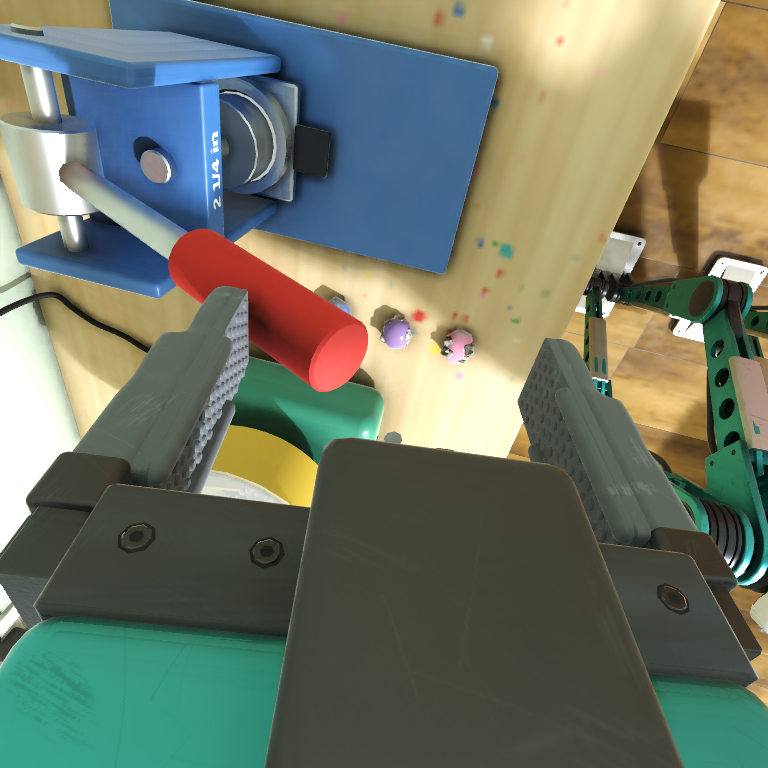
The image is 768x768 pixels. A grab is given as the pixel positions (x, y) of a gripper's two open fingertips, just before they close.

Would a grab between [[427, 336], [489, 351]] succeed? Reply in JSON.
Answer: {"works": true}

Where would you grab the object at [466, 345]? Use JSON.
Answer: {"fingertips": [[431, 341], [485, 347]]}

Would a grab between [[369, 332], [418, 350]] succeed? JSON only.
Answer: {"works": true}

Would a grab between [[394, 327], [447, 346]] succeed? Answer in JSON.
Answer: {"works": false, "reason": "finger_hits_object"}

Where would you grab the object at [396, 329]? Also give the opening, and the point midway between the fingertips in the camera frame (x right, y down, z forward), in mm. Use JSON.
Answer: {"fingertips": [[373, 321], [423, 338]], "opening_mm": 51, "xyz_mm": [14, -52, 454]}

